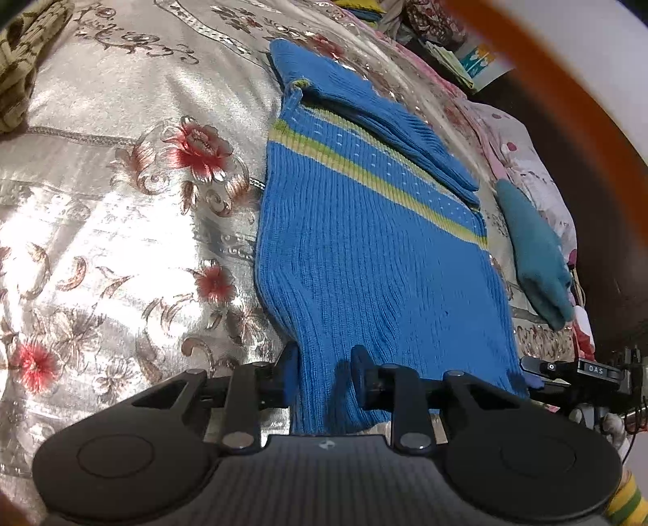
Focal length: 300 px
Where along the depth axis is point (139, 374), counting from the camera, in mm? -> That's 109 mm.
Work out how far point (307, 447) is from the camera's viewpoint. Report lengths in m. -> It's roughly 0.059 m from the lens.
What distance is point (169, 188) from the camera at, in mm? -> Close to 148 mm.
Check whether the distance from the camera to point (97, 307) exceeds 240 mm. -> No.
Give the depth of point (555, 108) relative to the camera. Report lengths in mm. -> 951 mm from the camera.
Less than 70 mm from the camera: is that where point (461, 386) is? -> No.
